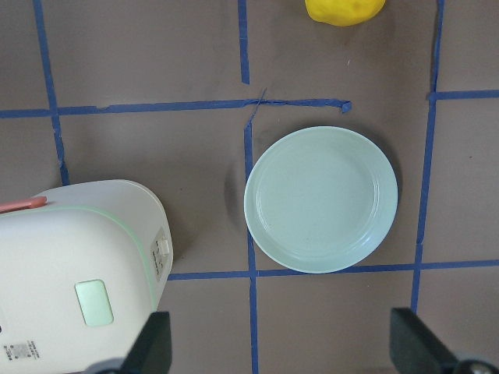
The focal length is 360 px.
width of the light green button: 1.1 inches
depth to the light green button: 12.5 inches
